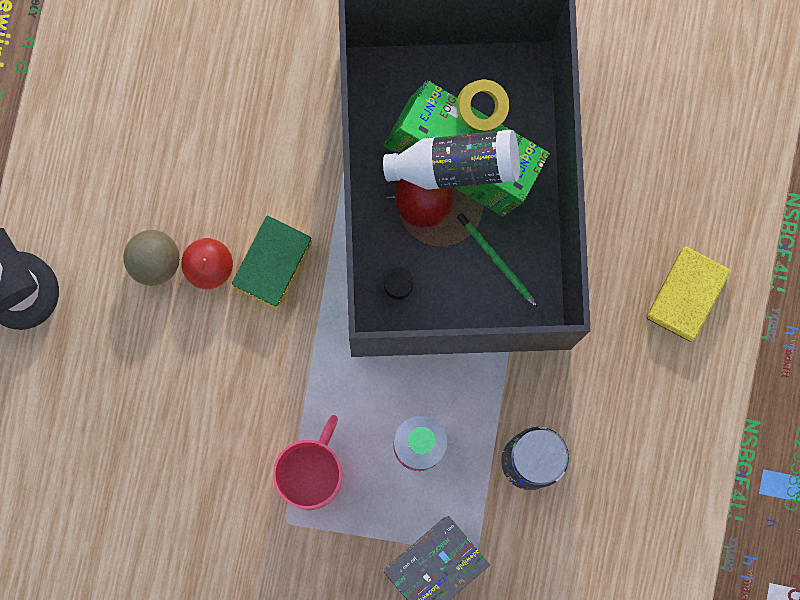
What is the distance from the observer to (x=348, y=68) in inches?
94.87

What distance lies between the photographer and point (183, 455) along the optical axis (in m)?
2.356

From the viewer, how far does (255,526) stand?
2.347 m

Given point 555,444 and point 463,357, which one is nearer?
point 555,444

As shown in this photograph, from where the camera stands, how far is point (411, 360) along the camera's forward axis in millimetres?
2372

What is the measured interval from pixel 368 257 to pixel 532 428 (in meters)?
0.306

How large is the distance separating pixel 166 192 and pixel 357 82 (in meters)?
0.264

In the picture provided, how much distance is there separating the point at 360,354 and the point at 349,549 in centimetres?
22.8

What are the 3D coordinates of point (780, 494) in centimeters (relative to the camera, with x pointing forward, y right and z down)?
(319.7, 60.6, 31.0)

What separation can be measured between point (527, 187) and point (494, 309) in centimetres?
18.7

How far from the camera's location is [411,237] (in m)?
2.387

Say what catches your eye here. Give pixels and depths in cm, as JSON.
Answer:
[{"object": "bottle", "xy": [457, 161], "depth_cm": 218.1}, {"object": "cylinder", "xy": [398, 283], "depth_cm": 234.9}]

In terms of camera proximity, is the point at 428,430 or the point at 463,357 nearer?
the point at 428,430

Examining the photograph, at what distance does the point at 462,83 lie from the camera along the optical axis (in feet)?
7.905

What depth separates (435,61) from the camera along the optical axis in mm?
2412

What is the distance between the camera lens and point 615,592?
2.344 metres

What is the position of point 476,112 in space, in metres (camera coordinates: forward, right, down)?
(2.255, 0.086, -0.211)
